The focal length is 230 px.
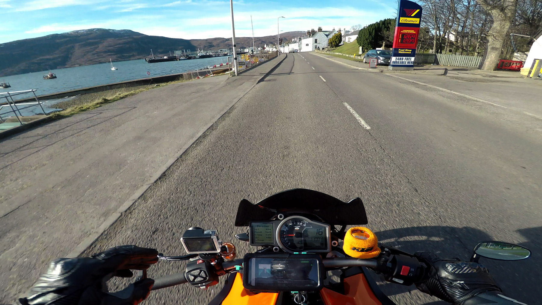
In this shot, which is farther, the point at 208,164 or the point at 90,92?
the point at 90,92

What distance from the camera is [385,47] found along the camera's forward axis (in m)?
44.8

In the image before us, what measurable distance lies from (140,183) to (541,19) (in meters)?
33.4

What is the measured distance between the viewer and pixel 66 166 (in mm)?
4730

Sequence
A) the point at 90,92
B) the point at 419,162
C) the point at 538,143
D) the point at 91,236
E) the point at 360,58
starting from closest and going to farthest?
the point at 91,236
the point at 419,162
the point at 538,143
the point at 90,92
the point at 360,58

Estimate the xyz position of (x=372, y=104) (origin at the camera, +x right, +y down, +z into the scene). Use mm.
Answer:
(3641, -1704, 8336)

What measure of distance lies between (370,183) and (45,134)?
9021 mm

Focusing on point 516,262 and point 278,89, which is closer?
point 516,262

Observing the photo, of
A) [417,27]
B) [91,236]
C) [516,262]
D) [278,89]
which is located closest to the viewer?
[516,262]

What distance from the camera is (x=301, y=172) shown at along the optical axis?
3.94 meters

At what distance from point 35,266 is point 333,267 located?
311 centimetres

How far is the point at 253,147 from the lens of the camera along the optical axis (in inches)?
201

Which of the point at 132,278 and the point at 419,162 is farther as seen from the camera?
the point at 419,162

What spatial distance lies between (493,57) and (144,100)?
25506 millimetres

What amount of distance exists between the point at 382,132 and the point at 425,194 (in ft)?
8.61

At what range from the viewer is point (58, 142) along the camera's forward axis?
6.24m

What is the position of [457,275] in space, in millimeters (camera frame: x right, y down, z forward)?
(910, 602, 1137)

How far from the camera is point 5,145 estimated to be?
247 inches

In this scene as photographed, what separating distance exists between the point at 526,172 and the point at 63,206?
23.9 ft

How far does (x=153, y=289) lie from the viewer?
4.36ft

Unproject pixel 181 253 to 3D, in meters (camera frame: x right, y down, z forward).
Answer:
(-0.97, 1.09, 2.52)

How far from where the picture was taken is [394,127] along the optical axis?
235 inches

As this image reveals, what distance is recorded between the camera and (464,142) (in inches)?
196
